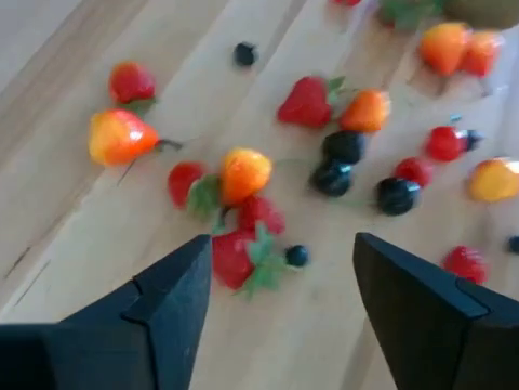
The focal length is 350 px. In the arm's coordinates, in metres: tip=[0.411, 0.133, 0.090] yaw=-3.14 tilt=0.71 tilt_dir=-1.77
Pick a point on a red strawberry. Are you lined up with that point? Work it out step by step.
Red strawberry: at (237, 260)
Going straight down, the gripper lands at: (252, 279)
Offset right in the picture ≈ -0.009 m
Offset up in the picture ≈ 0.009 m
Picture right, in the arm's axes = (cos(yaw), sin(yaw)) = (cos(-3.14), sin(-3.14)) = (-1.000, -0.002)
Picture up, in the arm's axes = (-sin(yaw), cos(yaw)) = (0.002, -1.000)
Move = offset right · picture right + offset up · picture up = -0.009 · (-1.000, -0.002) + 0.009 · (0.002, -1.000) = (0.009, -0.009) m
Target = tip + move = (0.411, 0.133) + (0.009, -0.009) = (0.420, 0.124) m
Length of the move = √(0.009² + (-0.009)²) = 0.013 m
Lined up (within 0.02 m)? 0.013 < 0.02, so yes
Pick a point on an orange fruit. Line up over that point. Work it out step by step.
Orange fruit: at (244, 171)
Going straight down, the gripper lands at: (252, 279)
Offset right in the picture ≈ -0.006 m
Offset up in the picture ≈ 0.057 m
Picture right, in the arm's axes = (cos(yaw), sin(yaw)) = (cos(-3.14), sin(-3.14)) = (-1.000, -0.002)
Picture up, in the arm's axes = (-sin(yaw), cos(yaw)) = (0.002, -1.000)
Move = offset right · picture right + offset up · picture up = -0.006 · (-1.000, -0.002) + 0.057 · (0.002, -1.000) = (0.006, -0.057) m
Target = tip + move = (0.411, 0.133) + (0.006, -0.057) = (0.417, 0.076) m
Length of the move = √(0.006² + (-0.057)²) = 0.057 m
Lined up before moving (within 0.02 m)? 0.057 ≥ 0.02, so no
